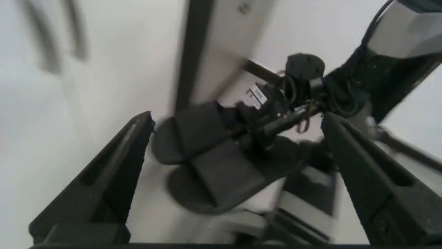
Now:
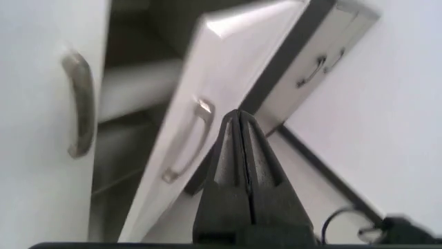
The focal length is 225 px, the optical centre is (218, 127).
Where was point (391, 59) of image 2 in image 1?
out of view
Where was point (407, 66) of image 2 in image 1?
out of view
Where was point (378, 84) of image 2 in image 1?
out of view
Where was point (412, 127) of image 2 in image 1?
[364, 15]
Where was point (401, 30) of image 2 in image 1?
out of view
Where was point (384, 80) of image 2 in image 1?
out of view
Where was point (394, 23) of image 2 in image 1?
out of view
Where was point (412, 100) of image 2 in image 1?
out of view
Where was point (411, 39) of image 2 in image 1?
out of view
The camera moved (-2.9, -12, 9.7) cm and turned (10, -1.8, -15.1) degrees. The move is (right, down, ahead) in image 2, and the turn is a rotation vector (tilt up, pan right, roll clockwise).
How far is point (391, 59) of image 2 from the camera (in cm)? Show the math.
Match in image 1: out of view, so can't triangulate
Depth by eye ~ 75.1 cm
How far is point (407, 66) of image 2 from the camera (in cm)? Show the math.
Match in image 1: out of view, so can't triangulate
Depth by eye ~ 73.3 cm
